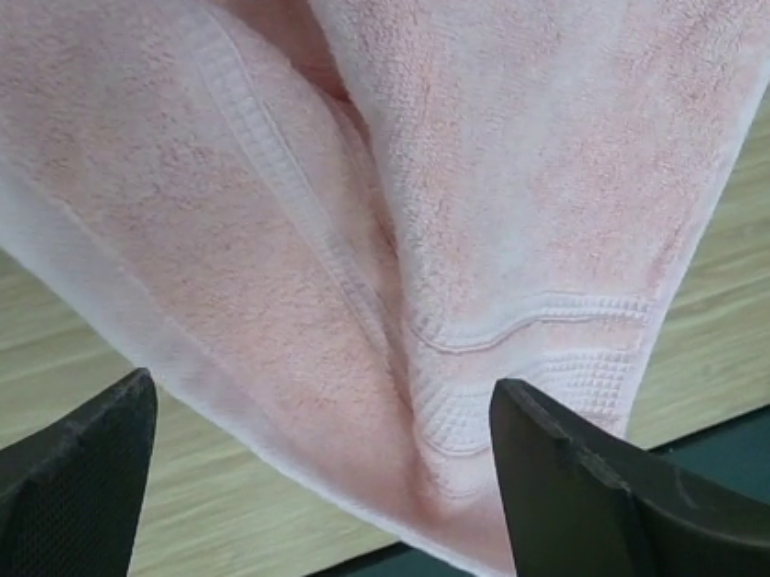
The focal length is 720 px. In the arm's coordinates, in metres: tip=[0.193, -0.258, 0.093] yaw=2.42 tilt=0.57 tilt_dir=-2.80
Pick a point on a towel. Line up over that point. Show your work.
Towel: pixel (199, 100)
Where the gripper would land: (252, 265)
Error right in the image ≈ -0.014 m
Error up in the image ≈ 0.051 m
Image right, in the arm's axes = (cos(yaw), sin(yaw)) = (cos(2.42), sin(2.42)) = (-0.751, 0.661)
Image up, in the arm's axes = (-sin(yaw), cos(yaw)) = (-0.661, -0.751)
Move = error right · image right + error up · image up = -0.014 · (-0.751, 0.661) + 0.051 · (-0.661, -0.751) = (-0.023, -0.048) m
Target = tip + move = (0.193, -0.258) + (-0.023, -0.048) = (0.170, -0.306) m
Distance to move = √((-0.023)² + (-0.048)²) = 0.053 m
Lined up before moving (within 0.02 m)? 0.053 ≥ 0.02, so no
